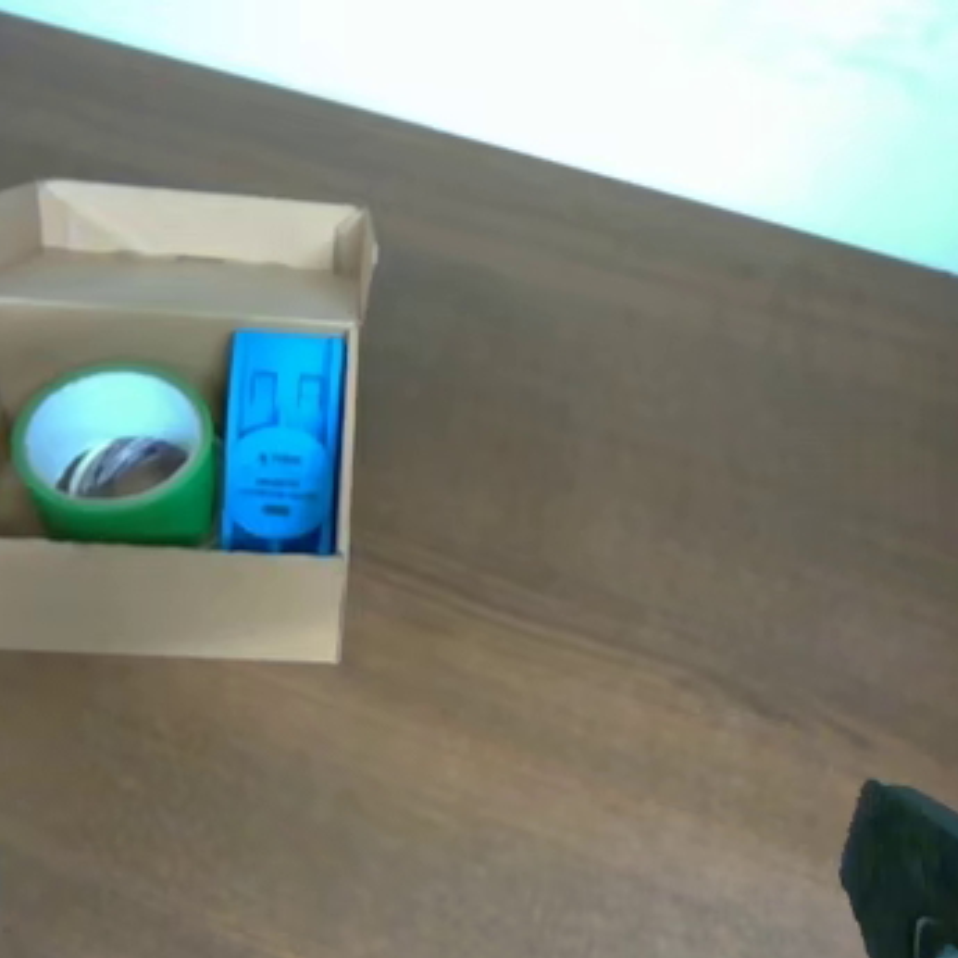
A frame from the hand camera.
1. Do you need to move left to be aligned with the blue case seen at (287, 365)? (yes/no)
yes
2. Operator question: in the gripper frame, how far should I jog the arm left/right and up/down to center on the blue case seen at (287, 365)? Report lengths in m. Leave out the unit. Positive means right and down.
(-0.069, 0.053)
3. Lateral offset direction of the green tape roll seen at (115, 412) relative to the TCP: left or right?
left
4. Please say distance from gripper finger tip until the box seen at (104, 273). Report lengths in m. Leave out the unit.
0.447
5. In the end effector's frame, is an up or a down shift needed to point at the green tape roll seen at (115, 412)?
down
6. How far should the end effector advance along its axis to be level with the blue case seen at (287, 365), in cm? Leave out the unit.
35.3
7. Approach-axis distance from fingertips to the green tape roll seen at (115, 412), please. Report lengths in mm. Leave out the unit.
346
